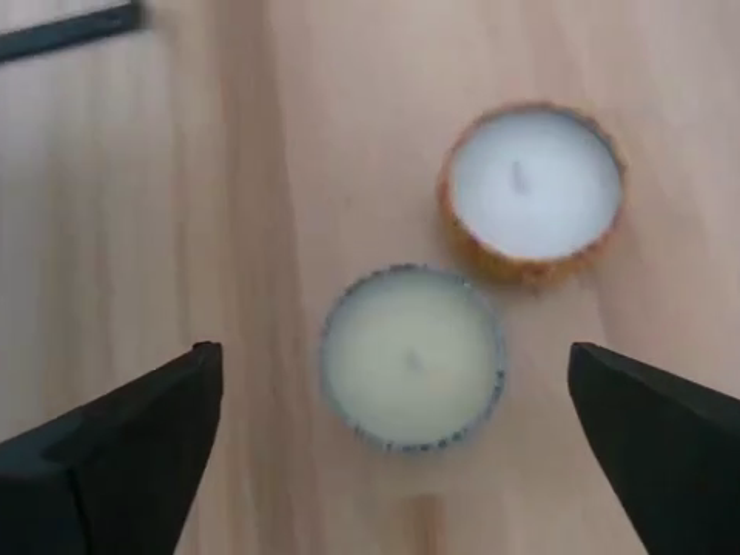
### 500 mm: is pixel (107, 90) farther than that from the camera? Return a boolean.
false

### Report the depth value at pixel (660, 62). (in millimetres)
about 208 mm

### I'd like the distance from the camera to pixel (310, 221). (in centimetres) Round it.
about 21 cm

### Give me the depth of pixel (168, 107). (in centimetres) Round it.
about 23 cm

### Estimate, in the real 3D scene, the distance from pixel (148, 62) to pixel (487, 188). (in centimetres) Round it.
about 18 cm

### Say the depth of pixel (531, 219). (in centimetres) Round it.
about 17 cm

